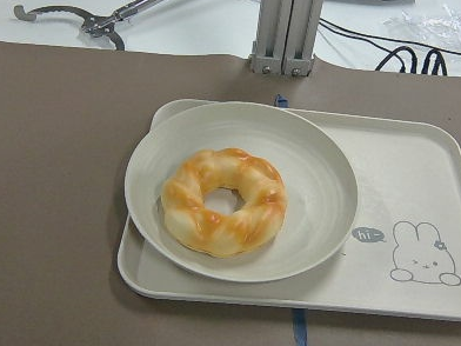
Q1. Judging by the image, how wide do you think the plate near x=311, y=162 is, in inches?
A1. about 7.7 in

